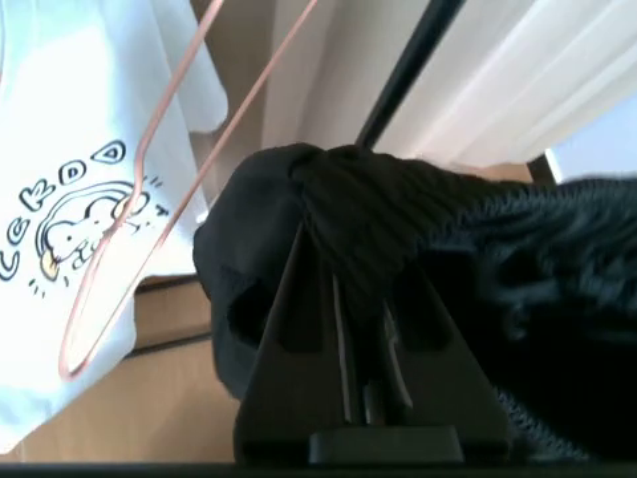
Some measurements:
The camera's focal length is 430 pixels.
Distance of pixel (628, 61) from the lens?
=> 959 mm.
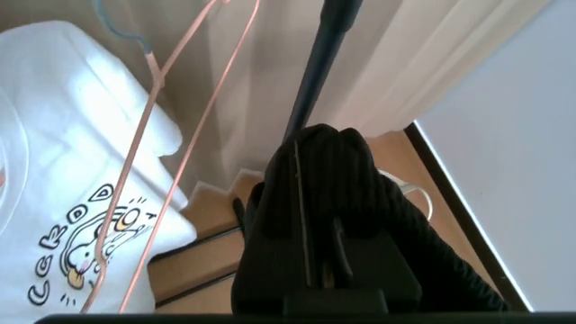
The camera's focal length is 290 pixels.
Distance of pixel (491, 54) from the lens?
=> 1050 mm.
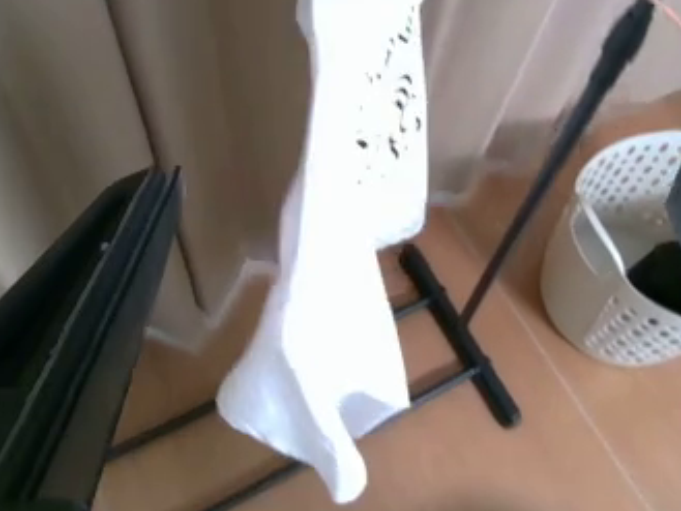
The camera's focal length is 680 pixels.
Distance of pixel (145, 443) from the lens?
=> 1202 mm.
